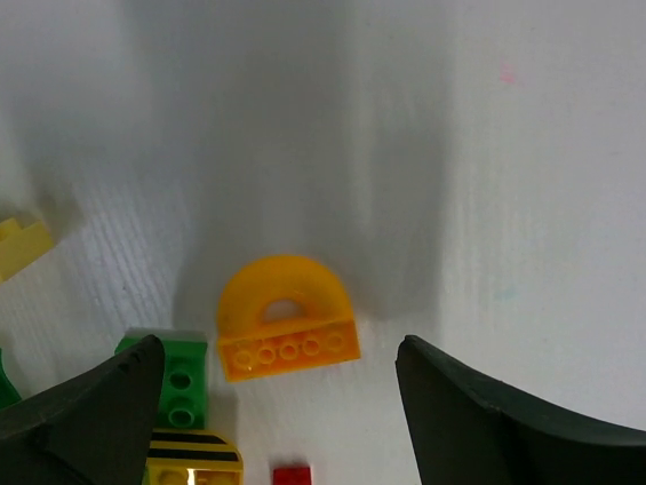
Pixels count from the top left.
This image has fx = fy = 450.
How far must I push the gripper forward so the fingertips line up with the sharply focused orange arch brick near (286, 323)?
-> 11 mm
